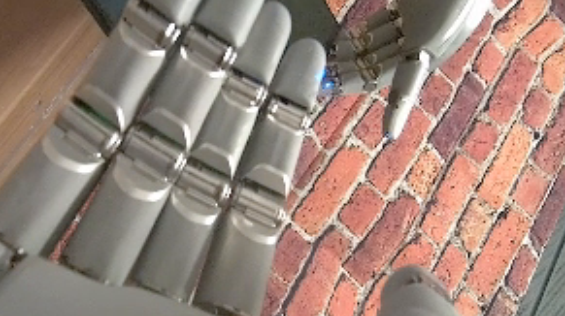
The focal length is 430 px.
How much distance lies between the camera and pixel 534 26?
43.66 inches

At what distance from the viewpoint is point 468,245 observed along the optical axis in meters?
0.936

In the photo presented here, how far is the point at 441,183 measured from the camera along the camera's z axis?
94.1cm

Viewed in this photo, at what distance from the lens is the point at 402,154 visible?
0.919 m

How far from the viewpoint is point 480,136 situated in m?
1.002

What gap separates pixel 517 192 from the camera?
100.5 cm

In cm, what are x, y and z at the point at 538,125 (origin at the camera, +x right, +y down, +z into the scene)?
(51.3, -5.8, 106.1)

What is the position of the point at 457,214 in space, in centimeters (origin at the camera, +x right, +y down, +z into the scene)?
(32.4, 10.6, 93.9)

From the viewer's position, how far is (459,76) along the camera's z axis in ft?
3.327

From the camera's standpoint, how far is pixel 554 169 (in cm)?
105.0

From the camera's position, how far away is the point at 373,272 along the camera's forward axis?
857mm
